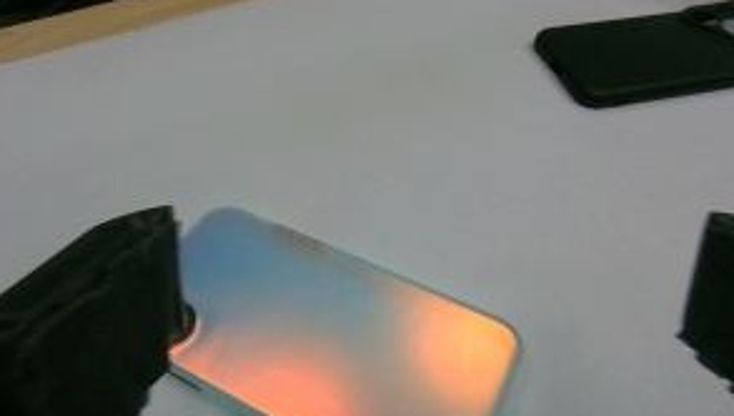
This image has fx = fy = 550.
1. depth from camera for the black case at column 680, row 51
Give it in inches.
Approximately 12.8 inches
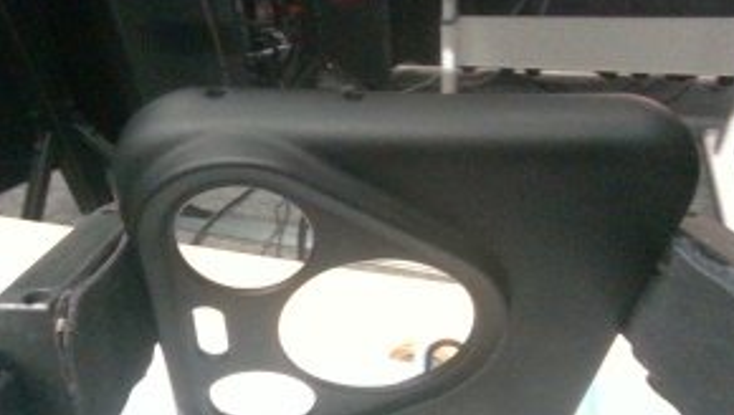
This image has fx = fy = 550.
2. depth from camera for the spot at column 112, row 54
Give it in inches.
Approximately 52.4 inches
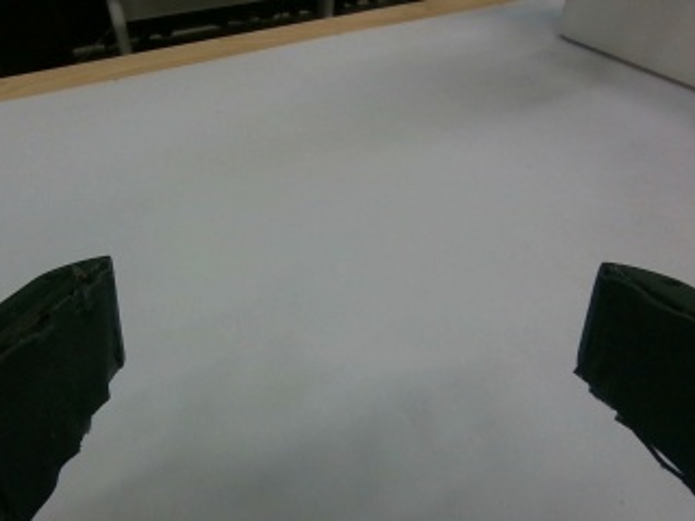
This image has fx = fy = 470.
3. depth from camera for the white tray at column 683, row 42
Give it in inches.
Approximately 14.5 inches
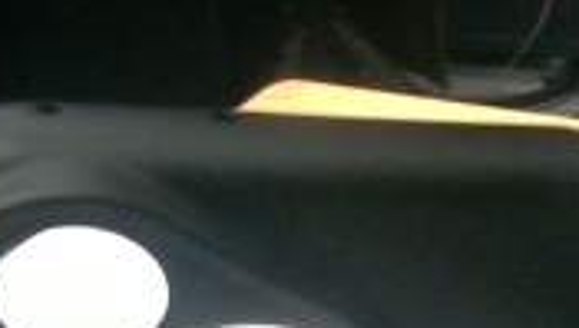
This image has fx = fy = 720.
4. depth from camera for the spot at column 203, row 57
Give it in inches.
Approximately 59.3 inches
